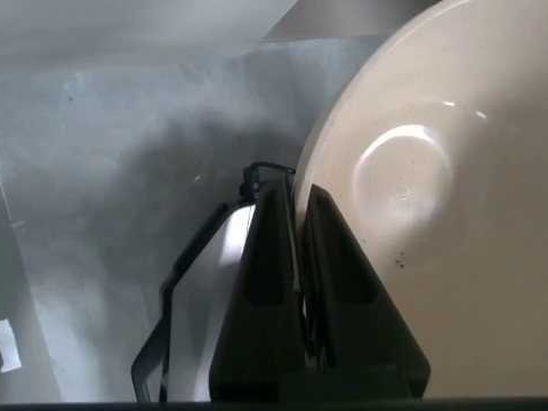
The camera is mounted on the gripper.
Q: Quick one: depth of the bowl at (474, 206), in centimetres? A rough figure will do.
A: 17 centimetres
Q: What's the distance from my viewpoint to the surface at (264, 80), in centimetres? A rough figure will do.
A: 71 centimetres
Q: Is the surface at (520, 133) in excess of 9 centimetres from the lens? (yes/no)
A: yes
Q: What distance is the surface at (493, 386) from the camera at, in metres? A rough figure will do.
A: 0.14 metres
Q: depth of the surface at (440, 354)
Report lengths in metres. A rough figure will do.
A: 0.15 metres
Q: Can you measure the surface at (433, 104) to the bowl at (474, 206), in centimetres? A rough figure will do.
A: 5 centimetres
